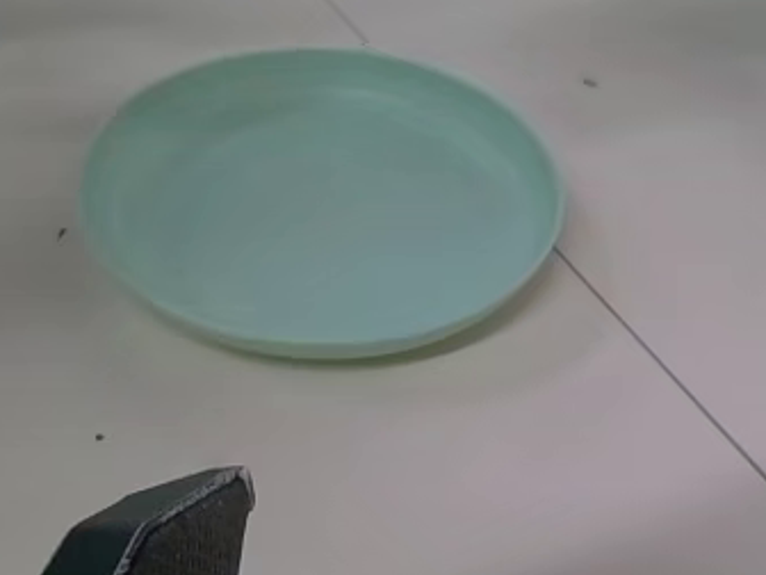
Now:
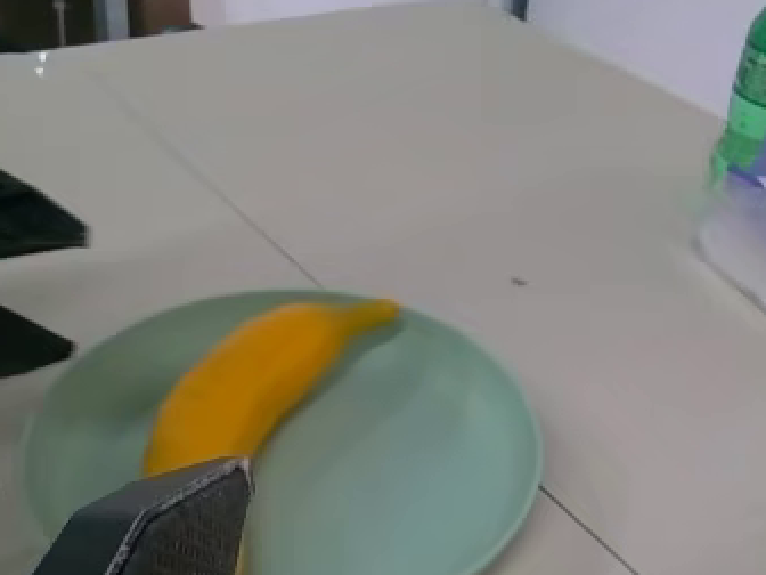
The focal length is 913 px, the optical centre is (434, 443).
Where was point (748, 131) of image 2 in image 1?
out of view
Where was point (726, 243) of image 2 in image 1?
out of view
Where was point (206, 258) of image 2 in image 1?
[271, 24]
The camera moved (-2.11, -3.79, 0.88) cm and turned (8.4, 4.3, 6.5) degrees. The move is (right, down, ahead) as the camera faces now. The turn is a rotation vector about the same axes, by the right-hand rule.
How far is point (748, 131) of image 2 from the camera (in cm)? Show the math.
In image 1: out of view, so can't triangulate
Depth by eye ≈ 55.4 cm
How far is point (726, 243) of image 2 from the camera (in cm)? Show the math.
In image 1: out of view, so can't triangulate
Depth by eye ≈ 50.9 cm
